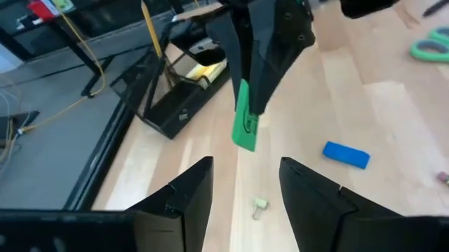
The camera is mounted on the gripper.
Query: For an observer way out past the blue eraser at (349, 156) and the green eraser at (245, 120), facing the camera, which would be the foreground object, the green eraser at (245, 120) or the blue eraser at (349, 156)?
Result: the blue eraser
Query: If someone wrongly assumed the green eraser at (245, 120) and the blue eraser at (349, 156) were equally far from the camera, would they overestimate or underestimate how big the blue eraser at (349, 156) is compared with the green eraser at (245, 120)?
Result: underestimate
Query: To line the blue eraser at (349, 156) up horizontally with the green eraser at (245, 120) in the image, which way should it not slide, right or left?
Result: right
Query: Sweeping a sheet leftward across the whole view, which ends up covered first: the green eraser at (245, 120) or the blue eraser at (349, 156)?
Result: the blue eraser
